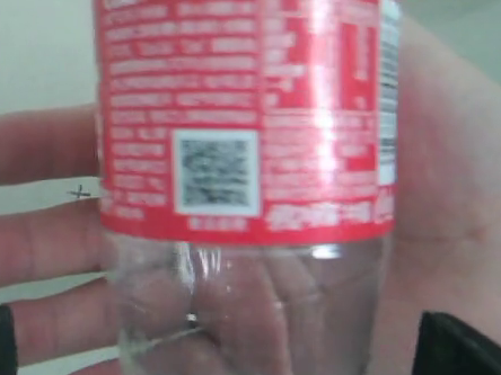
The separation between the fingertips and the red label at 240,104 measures 6 centimetres.
